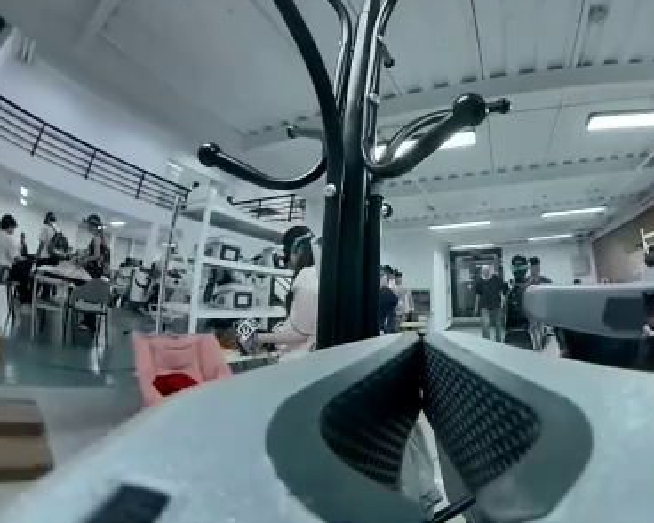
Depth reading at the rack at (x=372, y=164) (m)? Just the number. 0.20
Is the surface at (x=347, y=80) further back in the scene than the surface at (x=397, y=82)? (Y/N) N.
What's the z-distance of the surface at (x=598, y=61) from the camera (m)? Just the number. 0.89
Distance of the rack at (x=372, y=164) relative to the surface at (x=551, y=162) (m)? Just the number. 3.45
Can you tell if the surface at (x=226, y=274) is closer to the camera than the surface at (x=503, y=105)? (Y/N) N.
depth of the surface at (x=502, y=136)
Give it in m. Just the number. 2.02
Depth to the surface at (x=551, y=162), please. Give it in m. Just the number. 2.25
